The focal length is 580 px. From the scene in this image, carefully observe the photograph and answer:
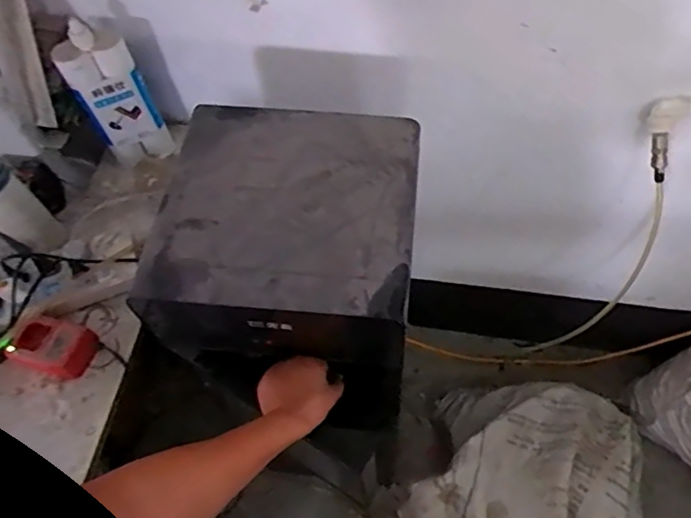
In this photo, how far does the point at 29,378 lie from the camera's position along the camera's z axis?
81.2 cm

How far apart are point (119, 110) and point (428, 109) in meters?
0.493

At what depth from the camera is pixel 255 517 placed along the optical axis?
1.404 meters

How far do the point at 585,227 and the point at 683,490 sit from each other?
0.767 meters

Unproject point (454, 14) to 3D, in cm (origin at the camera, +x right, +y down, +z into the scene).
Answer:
(15.3, -33.9, 79.0)

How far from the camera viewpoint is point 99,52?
2.800 ft

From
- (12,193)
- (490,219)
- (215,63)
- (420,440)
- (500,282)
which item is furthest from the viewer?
(420,440)

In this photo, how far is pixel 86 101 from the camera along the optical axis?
2.998 ft

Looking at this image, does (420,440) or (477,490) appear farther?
(420,440)

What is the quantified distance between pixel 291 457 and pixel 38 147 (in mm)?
881

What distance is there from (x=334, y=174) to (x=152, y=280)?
0.245 meters

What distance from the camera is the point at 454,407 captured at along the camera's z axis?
148.0cm

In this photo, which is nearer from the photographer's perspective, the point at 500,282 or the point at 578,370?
the point at 500,282

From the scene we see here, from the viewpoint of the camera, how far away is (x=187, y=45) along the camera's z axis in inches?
36.22

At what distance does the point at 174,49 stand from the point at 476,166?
1.765 feet

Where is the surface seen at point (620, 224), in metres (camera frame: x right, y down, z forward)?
(0.540, -0.067, 1.095)

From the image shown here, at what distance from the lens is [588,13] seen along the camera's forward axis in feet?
2.421

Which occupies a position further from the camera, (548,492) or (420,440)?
(420,440)

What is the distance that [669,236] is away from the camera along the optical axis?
1146mm

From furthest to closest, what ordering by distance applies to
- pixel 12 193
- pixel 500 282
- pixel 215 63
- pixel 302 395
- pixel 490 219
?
pixel 500 282 > pixel 490 219 > pixel 215 63 > pixel 12 193 > pixel 302 395

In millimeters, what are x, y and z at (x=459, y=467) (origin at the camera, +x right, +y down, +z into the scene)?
(244, 444, 1216)

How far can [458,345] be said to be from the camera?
1.642 m
